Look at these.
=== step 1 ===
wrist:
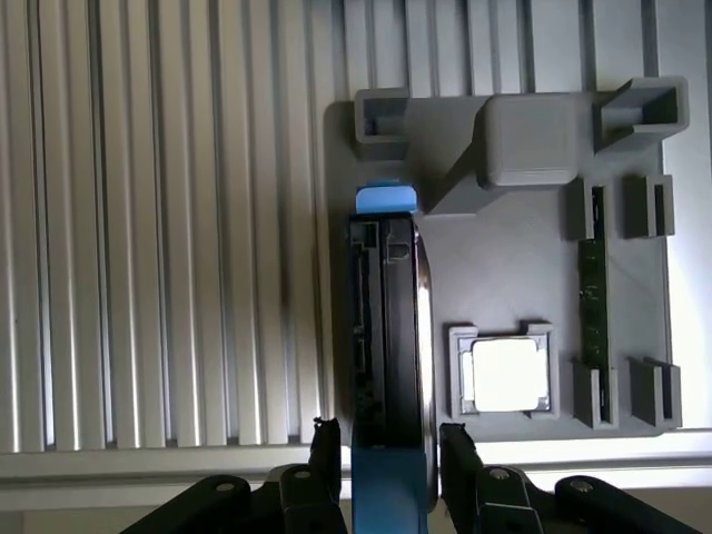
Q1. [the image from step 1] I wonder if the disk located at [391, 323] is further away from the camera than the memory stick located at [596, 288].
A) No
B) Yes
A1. A

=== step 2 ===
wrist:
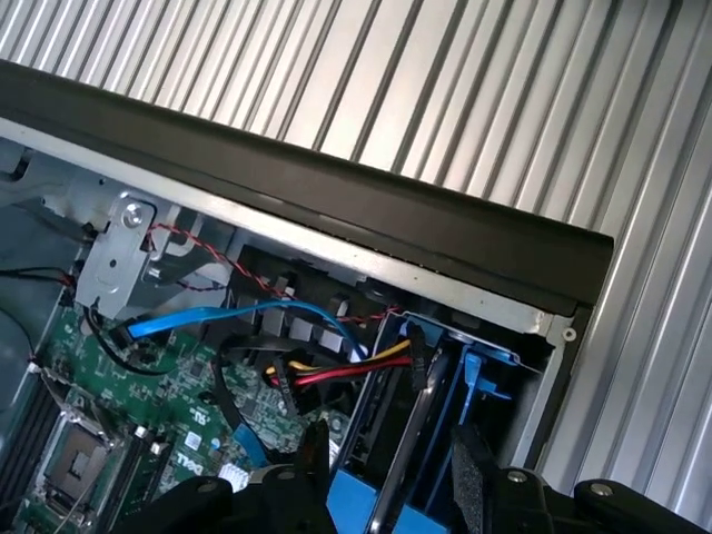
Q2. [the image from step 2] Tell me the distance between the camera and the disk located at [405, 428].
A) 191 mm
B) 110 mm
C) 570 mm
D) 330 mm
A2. A

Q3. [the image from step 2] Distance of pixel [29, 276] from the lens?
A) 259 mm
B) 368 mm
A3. B

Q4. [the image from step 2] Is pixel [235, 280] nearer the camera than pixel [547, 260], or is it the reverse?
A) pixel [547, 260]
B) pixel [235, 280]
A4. A

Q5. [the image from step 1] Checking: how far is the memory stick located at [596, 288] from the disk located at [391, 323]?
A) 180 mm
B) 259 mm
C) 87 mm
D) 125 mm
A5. A

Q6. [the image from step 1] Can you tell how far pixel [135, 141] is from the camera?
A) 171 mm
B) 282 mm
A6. B

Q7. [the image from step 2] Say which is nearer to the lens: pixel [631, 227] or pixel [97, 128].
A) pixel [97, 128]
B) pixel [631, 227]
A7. A

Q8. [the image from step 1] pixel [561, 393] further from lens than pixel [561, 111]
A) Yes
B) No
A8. A

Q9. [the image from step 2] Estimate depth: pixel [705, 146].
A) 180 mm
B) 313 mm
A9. B

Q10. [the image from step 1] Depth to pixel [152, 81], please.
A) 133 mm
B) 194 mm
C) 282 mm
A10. C

